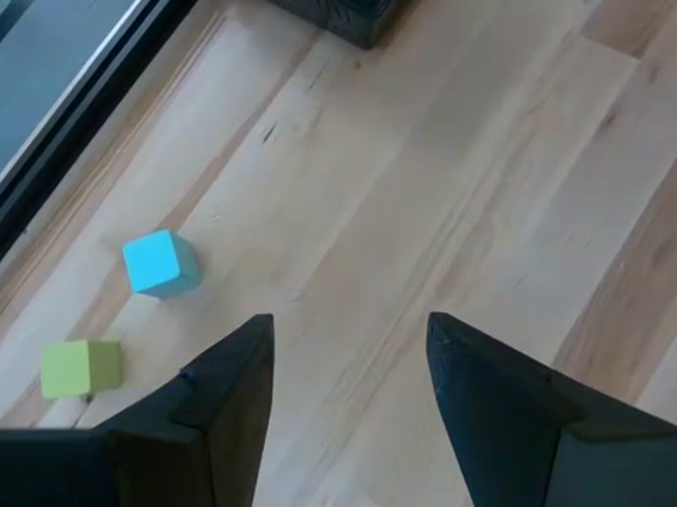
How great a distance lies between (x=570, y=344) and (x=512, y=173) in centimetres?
10.1

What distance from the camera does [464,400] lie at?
0.09m

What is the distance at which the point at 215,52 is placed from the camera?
0.31 metres

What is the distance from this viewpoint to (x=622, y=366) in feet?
0.80

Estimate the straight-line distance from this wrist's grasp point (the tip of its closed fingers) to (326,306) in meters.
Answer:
0.16

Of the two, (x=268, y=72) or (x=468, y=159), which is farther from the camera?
(x=268, y=72)

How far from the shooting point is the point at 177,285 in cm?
26.0

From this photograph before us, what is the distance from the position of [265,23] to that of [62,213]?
189 millimetres

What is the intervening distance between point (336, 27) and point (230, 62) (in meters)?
0.08

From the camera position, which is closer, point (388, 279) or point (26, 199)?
point (388, 279)

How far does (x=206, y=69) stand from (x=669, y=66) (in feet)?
0.94

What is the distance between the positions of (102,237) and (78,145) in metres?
0.07

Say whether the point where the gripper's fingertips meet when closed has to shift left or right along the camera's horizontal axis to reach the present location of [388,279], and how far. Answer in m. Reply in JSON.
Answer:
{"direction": "right", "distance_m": 0.024}

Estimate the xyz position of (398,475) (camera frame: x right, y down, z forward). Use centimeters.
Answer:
(3.2, 11.8, 24.3)

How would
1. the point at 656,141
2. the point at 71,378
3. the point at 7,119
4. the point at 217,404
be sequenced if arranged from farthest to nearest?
the point at 7,119
the point at 656,141
the point at 71,378
the point at 217,404

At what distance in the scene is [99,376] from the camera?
249mm

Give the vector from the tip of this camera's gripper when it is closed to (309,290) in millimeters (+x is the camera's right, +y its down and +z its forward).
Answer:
(-22, 2, 159)

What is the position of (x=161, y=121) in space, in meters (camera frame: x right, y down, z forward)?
(-0.120, -0.089, 0.304)

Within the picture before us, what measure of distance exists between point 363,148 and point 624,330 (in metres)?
0.18

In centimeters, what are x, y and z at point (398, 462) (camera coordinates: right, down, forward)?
(3.2, 11.2, 24.4)

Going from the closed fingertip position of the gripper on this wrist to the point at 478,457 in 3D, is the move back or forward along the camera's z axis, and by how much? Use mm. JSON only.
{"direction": "back", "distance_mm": 28}

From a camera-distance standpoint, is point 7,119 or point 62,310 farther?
point 7,119

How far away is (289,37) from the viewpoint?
308mm

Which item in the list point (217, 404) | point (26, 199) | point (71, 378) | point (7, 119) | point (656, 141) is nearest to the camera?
point (217, 404)

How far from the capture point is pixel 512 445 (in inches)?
2.79

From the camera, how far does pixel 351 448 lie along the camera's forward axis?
0.814ft

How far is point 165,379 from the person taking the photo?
10.48 inches
